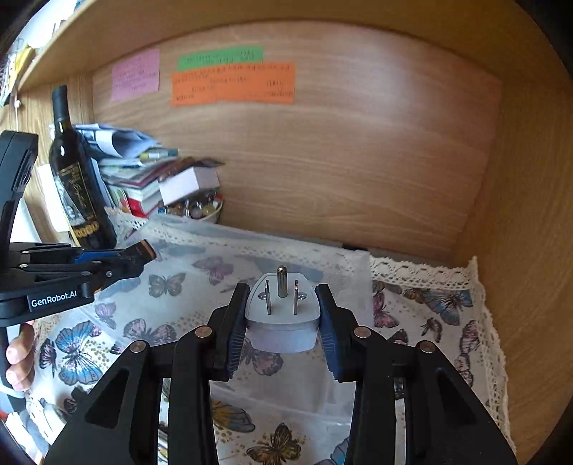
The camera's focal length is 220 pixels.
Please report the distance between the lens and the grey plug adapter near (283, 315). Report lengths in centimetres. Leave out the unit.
9.4

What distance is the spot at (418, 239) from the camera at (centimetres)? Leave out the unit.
30.8

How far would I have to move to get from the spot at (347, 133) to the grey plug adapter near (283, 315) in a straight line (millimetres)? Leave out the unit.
245

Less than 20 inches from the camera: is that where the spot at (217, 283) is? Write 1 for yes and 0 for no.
1

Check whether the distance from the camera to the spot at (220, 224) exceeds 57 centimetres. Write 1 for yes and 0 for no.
0

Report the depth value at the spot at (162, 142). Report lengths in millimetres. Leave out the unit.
308

